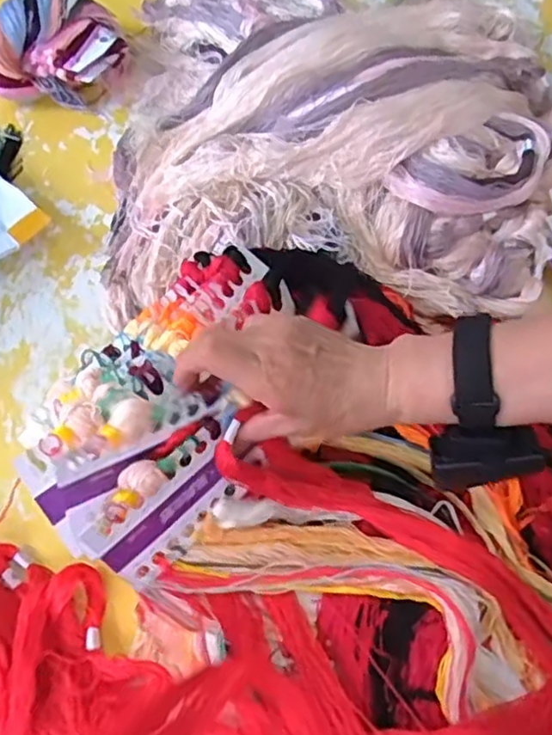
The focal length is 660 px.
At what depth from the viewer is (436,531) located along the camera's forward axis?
50.6 centimetres

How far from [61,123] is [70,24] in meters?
0.12

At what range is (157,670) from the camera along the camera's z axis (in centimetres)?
53.9

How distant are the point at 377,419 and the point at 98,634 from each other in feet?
1.00

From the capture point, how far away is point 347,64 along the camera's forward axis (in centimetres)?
70.3

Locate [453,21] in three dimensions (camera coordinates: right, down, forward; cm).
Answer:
(22.0, -42.9, 77.8)

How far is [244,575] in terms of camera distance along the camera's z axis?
49.7cm

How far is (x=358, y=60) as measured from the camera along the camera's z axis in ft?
2.30

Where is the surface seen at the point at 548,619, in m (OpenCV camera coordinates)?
(0.202, 0.185, 0.500)

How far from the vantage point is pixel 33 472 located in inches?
17.73

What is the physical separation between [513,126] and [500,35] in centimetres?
18.2

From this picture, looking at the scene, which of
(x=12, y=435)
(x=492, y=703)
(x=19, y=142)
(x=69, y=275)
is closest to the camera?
(x=492, y=703)

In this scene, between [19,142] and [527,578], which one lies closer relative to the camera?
[527,578]

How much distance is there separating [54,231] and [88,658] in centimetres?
43.4

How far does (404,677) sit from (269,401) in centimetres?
23.3

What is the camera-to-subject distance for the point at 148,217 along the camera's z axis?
2.258 ft

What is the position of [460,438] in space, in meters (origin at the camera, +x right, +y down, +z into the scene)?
(0.115, 0.044, 0.412)

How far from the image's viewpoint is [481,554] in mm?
502

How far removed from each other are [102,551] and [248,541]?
0.11 meters

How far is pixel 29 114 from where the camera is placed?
31.55 inches

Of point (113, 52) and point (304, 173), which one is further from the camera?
point (113, 52)

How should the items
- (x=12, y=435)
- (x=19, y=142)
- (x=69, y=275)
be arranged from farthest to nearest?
(x=19, y=142) → (x=69, y=275) → (x=12, y=435)
